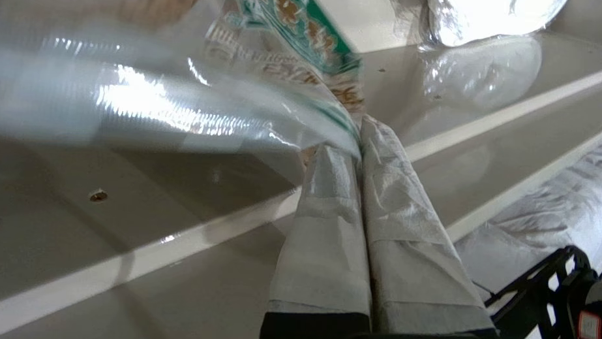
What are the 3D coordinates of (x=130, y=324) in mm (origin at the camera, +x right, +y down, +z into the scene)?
(-59, 54, 151)

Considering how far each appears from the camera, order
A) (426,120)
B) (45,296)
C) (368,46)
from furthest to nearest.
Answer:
(368,46), (426,120), (45,296)

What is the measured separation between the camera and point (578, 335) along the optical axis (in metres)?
0.448

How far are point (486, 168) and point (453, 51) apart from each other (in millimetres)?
219

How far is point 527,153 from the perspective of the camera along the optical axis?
0.292 metres

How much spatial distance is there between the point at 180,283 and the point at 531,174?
0.746ft

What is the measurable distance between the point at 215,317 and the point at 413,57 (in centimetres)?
34.0

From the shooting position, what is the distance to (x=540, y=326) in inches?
18.08

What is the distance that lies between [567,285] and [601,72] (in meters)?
0.238

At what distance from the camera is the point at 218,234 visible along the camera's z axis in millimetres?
181

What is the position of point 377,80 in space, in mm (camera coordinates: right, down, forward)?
(66, -76, 360)

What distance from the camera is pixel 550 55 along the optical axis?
47.1cm

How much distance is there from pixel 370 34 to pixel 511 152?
0.617ft

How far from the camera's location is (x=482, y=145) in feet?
0.979

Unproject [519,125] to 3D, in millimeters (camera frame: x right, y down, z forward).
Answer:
(175, -36, 331)

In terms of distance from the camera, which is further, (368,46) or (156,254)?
(368,46)

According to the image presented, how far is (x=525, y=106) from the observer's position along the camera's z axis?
13.85 inches

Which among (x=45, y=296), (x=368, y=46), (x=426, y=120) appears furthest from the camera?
(x=368, y=46)

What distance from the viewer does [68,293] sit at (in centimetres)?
15.2

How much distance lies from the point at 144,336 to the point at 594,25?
25.41 inches

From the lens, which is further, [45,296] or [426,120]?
[426,120]

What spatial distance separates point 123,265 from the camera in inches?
6.38

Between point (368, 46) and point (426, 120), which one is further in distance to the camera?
point (368, 46)
